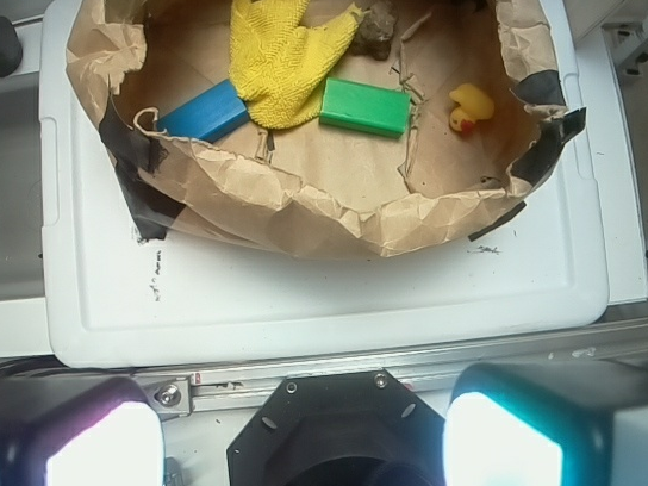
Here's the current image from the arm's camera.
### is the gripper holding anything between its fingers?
no

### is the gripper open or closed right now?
open

### The yellow cloth at (281, 49) to the green block at (365, 106), how far? I need it in mm. Answer in JSON.
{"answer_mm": 68}

### Tell me how far into the scene the blue block at (204, 112) sits, measured from the camera. I need it in mm. Answer in JSON.
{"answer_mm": 272}

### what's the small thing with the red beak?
It's a toy rubber duck.

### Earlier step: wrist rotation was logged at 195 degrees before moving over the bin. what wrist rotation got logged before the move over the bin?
The wrist rotation was logged at 195 degrees.

